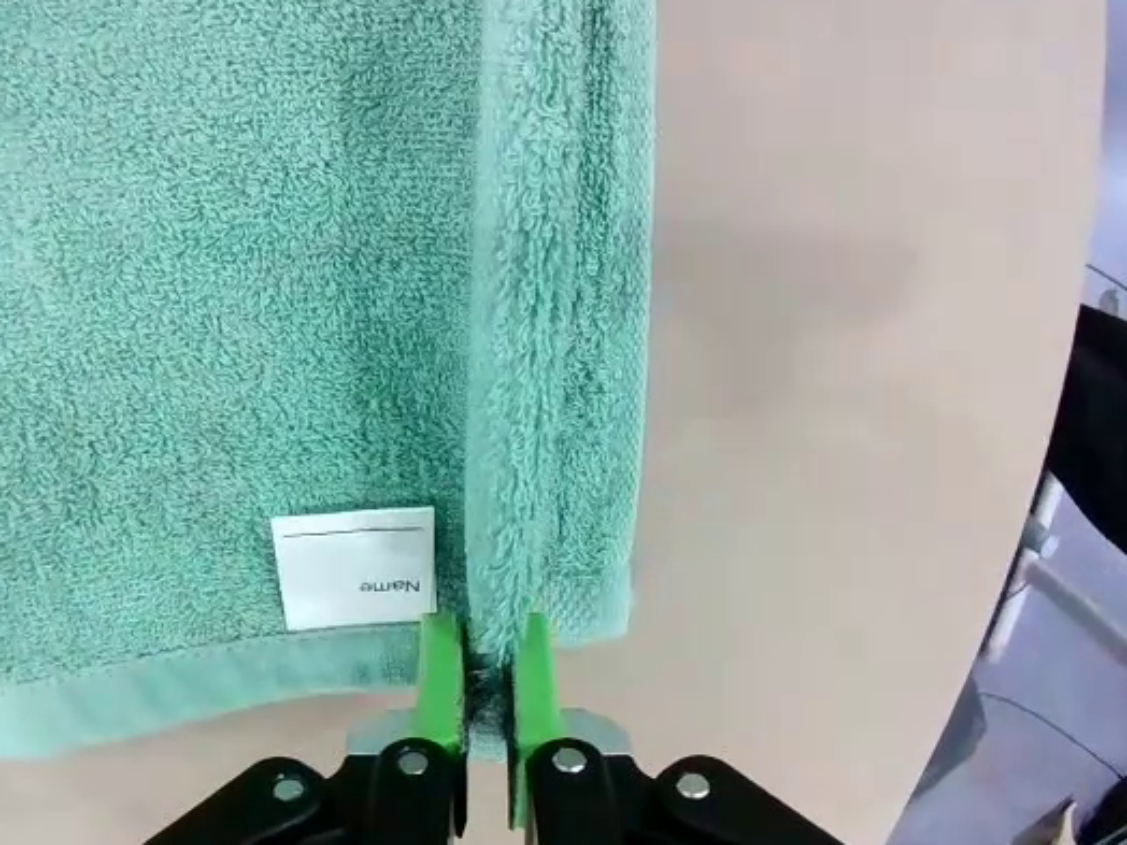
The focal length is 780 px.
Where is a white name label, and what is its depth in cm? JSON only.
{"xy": [353, 566], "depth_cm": 15.0}
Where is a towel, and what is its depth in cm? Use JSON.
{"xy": [134, 261], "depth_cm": 12.4}
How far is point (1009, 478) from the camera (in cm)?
19.2
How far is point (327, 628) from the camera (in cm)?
15.7
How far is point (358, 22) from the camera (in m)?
0.117
